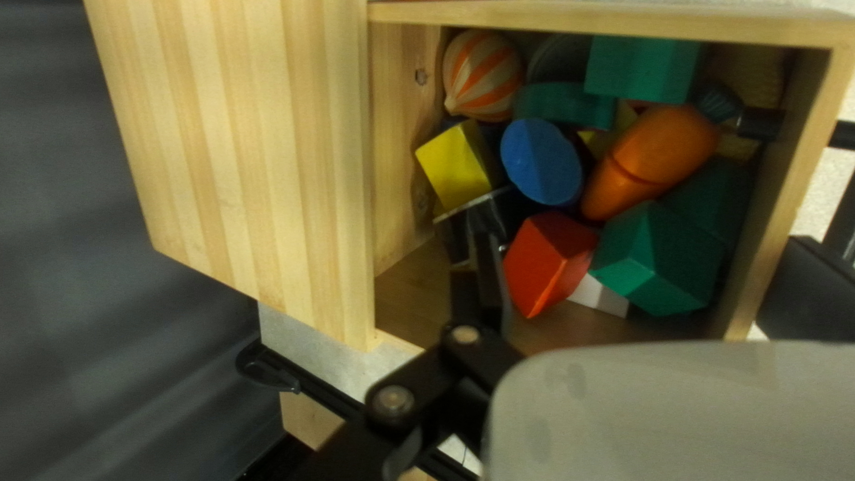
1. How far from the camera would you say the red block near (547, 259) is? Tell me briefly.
Roughly 21.0cm.
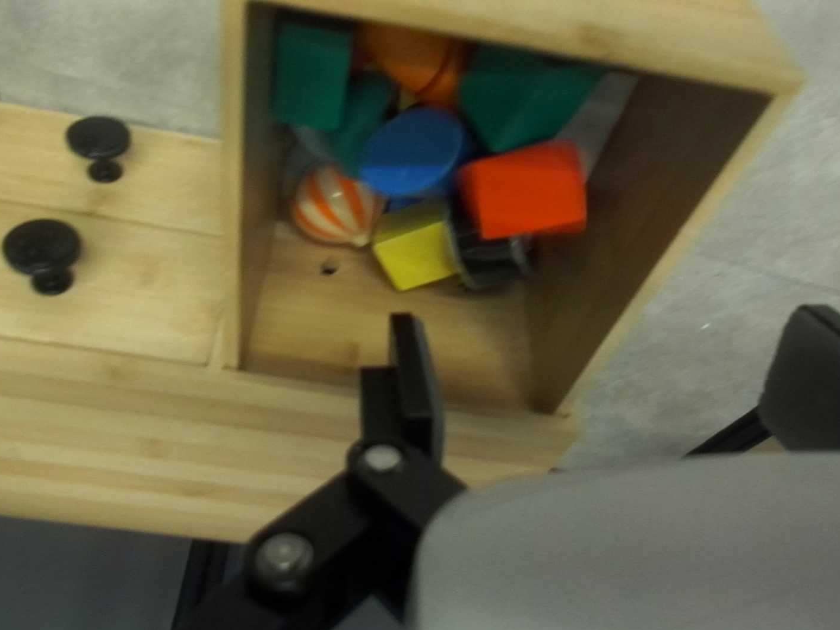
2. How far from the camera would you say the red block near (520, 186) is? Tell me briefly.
Roughly 25.0cm.
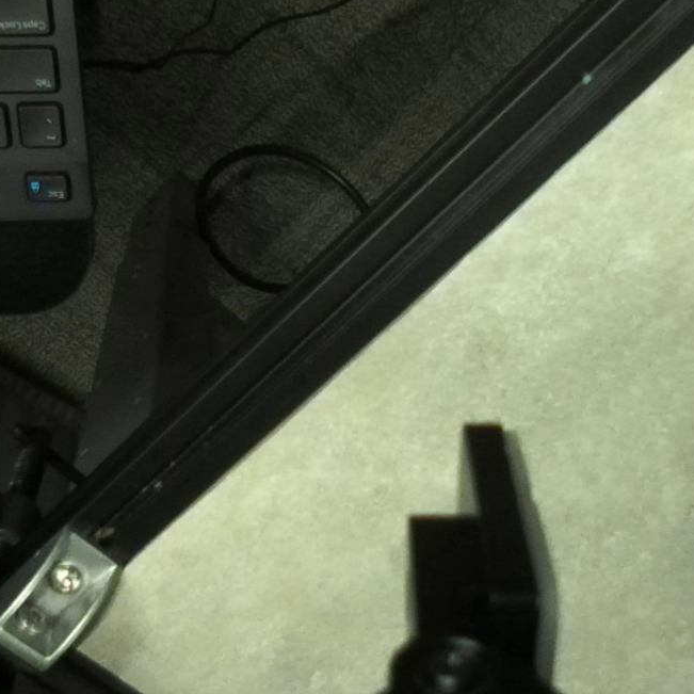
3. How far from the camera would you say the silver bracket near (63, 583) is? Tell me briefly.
Roughly 31.0cm.
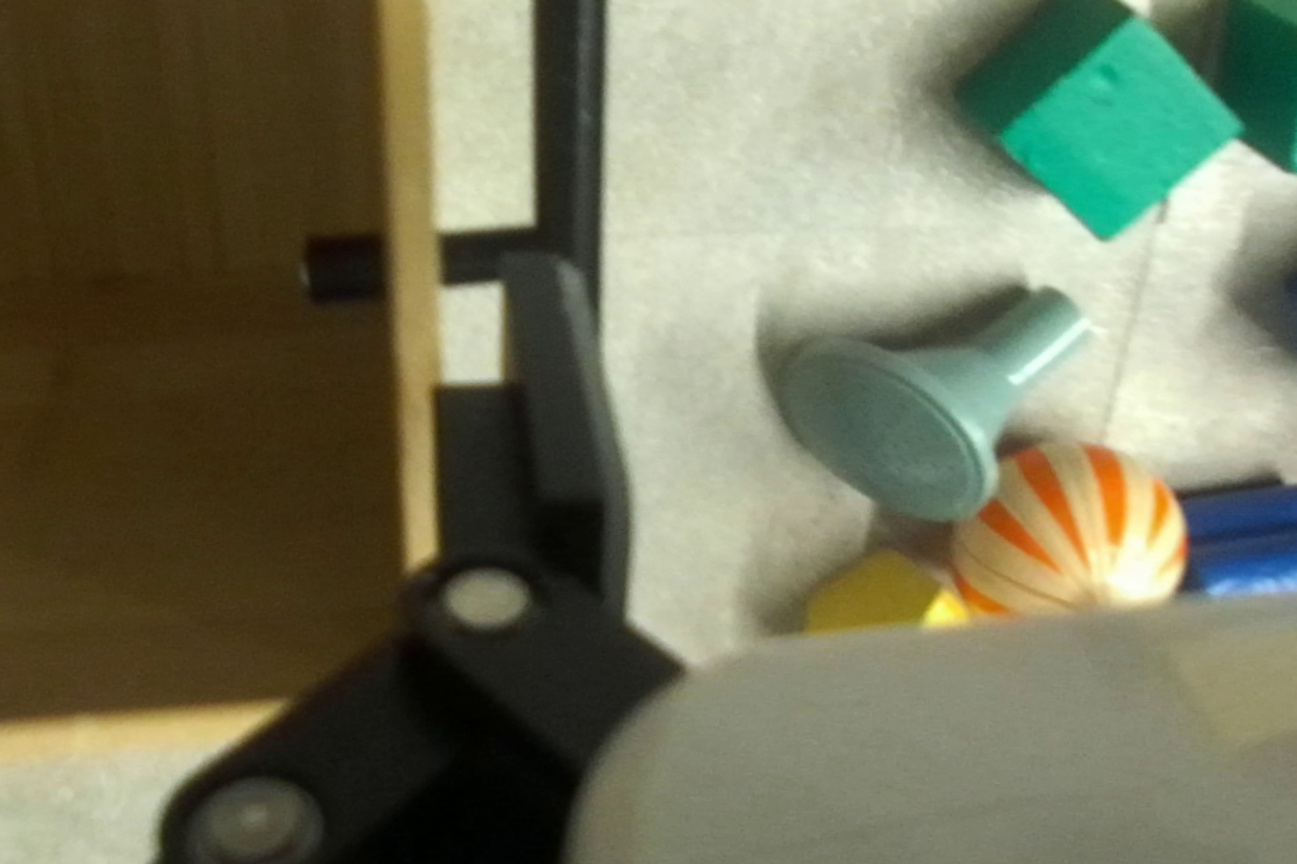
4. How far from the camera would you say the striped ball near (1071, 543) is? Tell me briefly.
Roughly 35.5cm.
